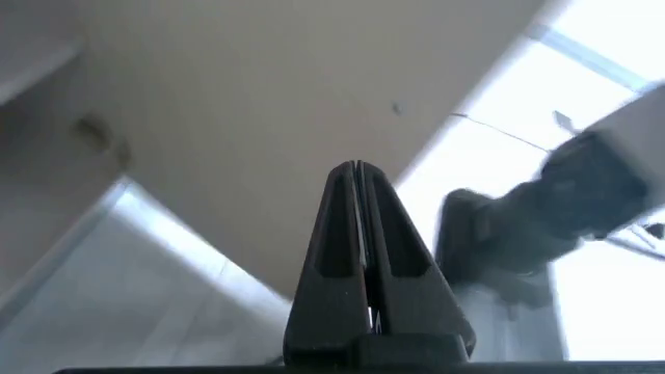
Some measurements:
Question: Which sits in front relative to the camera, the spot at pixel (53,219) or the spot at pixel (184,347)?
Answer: The spot at pixel (53,219).

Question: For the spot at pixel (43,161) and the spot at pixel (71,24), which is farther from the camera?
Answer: The spot at pixel (43,161).

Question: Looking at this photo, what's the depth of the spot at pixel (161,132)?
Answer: ~18.9 inches.

